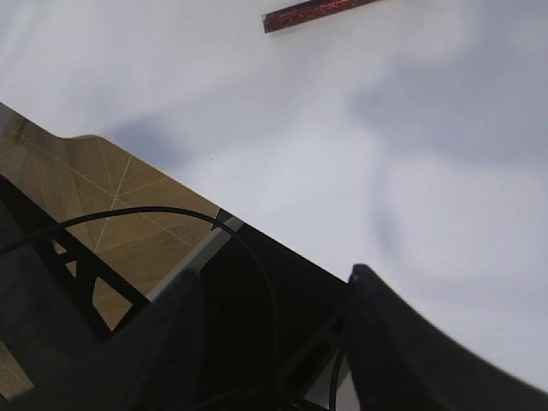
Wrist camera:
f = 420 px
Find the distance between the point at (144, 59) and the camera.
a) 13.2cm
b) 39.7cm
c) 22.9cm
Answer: b)
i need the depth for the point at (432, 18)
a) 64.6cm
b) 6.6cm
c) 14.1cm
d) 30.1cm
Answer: d)
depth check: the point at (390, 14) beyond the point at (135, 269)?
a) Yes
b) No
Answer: b)
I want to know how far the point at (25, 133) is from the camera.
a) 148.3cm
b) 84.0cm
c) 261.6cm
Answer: a)
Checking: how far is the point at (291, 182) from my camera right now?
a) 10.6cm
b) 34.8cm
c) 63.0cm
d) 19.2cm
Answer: b)
